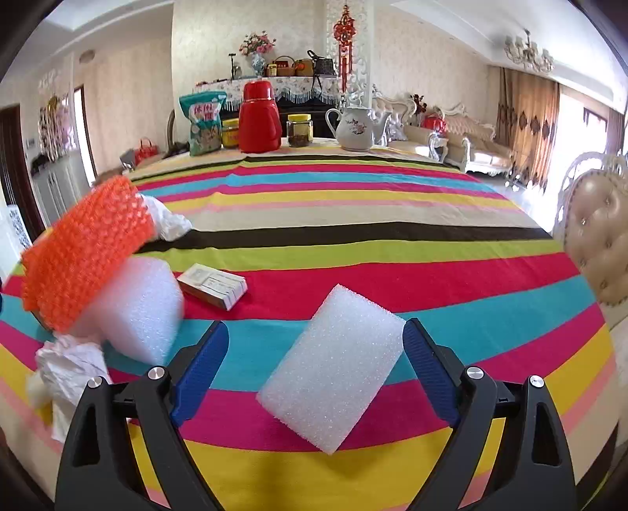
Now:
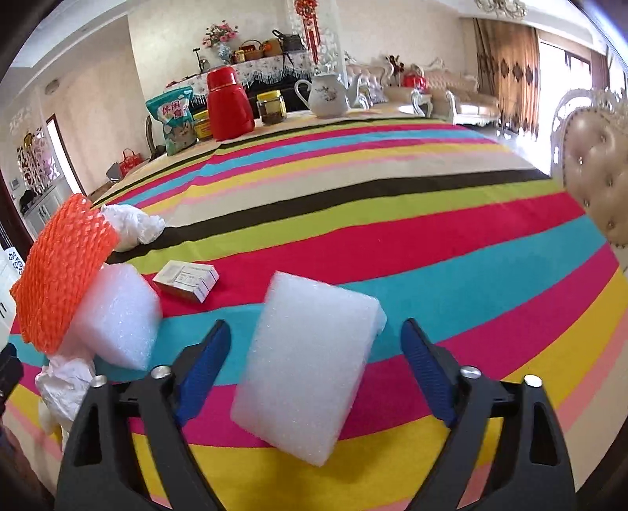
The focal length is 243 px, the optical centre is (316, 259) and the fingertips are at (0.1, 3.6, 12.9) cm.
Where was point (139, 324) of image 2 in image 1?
[163, 321]
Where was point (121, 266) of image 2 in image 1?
[154, 260]
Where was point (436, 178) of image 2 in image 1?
[450, 228]
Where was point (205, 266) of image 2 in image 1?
[234, 276]
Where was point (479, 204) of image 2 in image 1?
[486, 257]
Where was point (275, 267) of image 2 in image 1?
[300, 289]
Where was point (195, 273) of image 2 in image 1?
[225, 282]
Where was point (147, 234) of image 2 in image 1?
[172, 232]
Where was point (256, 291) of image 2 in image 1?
[283, 309]
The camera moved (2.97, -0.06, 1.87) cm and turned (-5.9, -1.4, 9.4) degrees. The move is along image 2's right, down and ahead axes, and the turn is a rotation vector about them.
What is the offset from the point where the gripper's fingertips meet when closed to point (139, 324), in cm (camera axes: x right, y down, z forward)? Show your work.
Same point in image 1: (163, 321)
Lens distortion: too large to triangulate
Estimated depth ≈ 14.7 cm
Right of the camera ≈ -13.8 cm
Down from the camera ≈ 5.1 cm
Offset = (right, down, depth) - fingertips = (-13.8, 5.1, 14.7) - (0.1, 3.6, 12.9) = (-13.9, 1.5, 1.8) cm
If I closed now, would that point be between the fingertips? no
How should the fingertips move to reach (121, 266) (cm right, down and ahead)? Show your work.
Same point in image 1: (154, 260)
Lens distortion: too large to triangulate
Estimated depth ≈ 14.4 cm
Right of the camera ≈ -15.2 cm
Down from the camera ≈ 0.5 cm
Offset = (right, down, depth) - fingertips = (-15.2, 0.5, 14.4) - (0.1, 3.6, 12.9) = (-15.3, -3.1, 1.5) cm
If I closed now, would that point be between the fingertips? no
